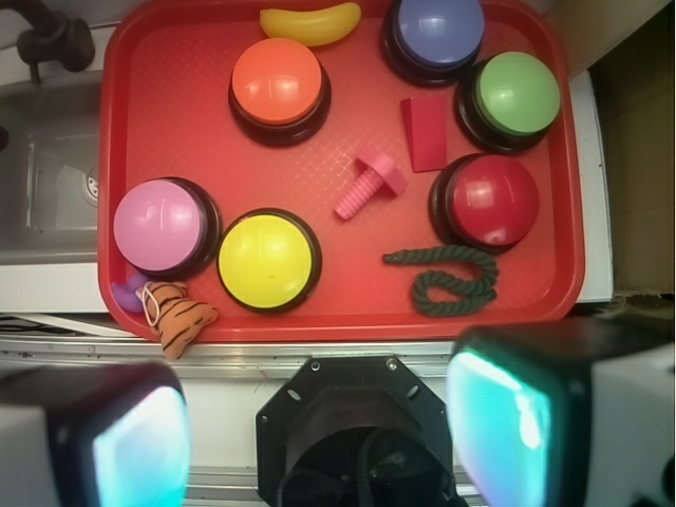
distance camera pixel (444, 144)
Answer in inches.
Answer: roughly 11.3 in
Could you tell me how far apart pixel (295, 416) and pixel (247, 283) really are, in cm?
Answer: roughly 10.6 cm
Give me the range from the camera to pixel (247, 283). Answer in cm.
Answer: roughly 26.0 cm
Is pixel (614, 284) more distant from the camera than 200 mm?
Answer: yes
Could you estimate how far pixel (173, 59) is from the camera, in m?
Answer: roughly 0.297 m
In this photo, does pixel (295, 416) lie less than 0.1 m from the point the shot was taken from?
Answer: no
